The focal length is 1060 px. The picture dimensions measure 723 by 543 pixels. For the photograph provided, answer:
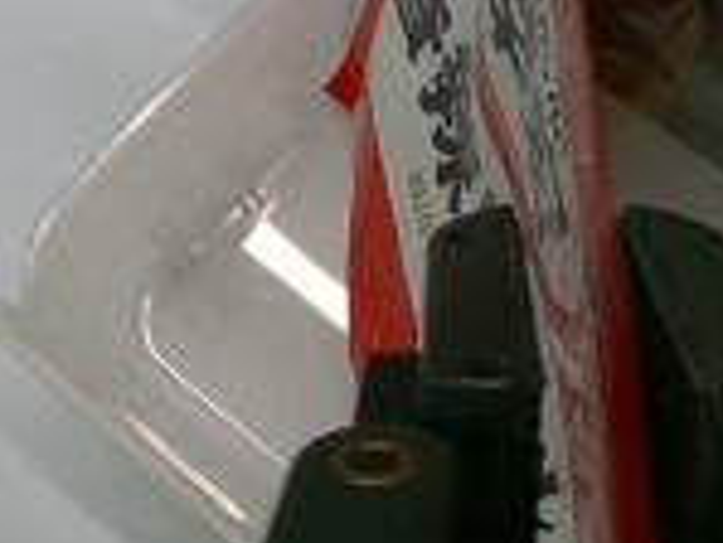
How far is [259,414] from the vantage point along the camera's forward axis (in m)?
0.272

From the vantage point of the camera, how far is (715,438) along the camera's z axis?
71 millimetres

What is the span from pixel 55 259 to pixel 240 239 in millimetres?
54

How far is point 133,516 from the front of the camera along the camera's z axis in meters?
0.267

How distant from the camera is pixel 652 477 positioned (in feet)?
0.266

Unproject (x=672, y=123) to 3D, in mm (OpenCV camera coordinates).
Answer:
(88, -42, 289)

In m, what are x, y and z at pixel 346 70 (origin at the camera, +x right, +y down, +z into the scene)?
(-0.003, -0.055, 0.290)

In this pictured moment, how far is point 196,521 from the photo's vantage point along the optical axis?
26.5cm

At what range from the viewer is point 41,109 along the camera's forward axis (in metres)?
0.304

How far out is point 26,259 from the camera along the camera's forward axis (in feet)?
0.794

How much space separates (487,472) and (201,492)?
18.2 cm

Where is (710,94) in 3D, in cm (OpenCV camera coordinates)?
(9.4, -4.7, 27.2)

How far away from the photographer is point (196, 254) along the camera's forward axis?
0.287 m

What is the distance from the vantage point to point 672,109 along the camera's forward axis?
286mm

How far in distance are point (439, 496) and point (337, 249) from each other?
0.722 feet
